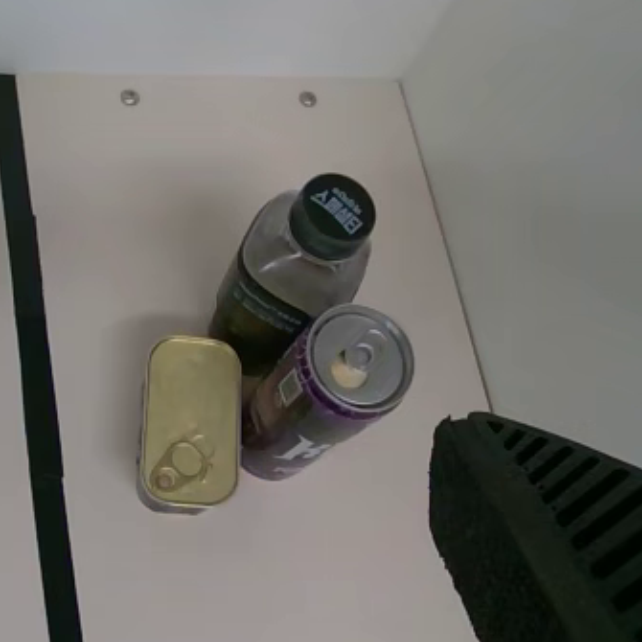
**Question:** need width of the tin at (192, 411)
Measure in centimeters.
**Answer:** approx. 5.7 cm

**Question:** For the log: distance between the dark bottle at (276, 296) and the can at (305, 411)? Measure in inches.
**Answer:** approx. 2.7 in

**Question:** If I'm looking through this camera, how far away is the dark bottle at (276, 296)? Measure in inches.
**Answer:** approx. 15.5 in

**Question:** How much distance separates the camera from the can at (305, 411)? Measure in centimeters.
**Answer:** approx. 36.4 cm

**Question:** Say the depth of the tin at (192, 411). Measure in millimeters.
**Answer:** approx. 438 mm

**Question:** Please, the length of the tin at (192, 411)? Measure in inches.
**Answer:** approx. 4.0 in

